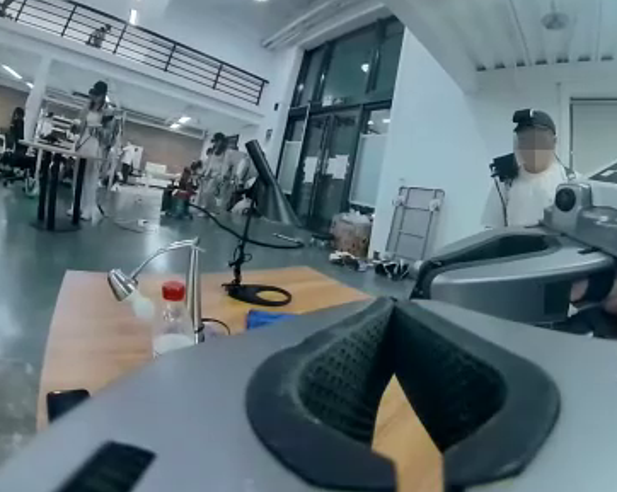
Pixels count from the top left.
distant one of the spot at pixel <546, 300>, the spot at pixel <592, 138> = spot at pixel <592, 138>
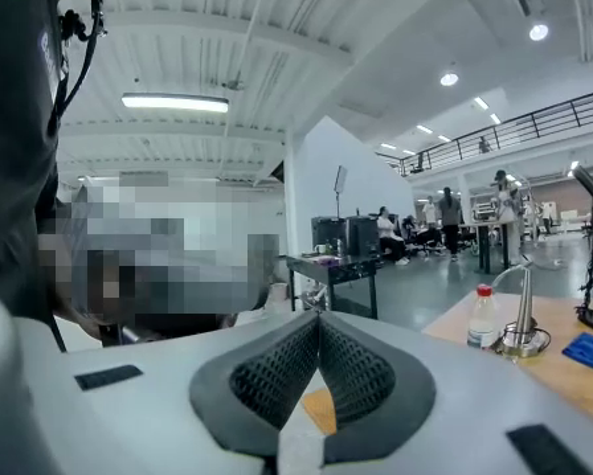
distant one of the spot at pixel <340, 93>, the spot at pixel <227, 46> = spot at pixel <340, 93>
